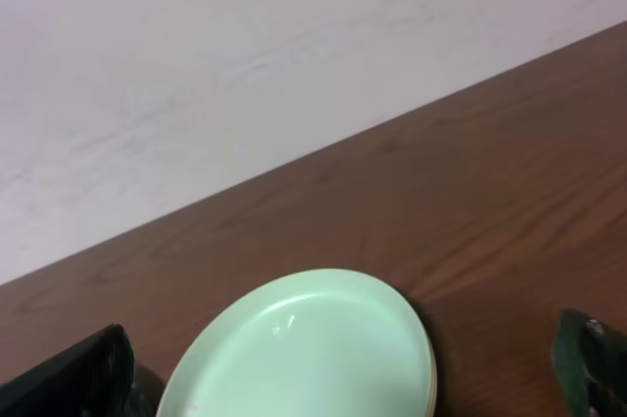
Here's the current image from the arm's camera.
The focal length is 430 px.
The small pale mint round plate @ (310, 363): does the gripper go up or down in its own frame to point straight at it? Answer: down
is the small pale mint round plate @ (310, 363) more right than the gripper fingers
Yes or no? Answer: No.
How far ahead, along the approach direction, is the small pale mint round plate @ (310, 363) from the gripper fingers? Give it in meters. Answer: 0.15
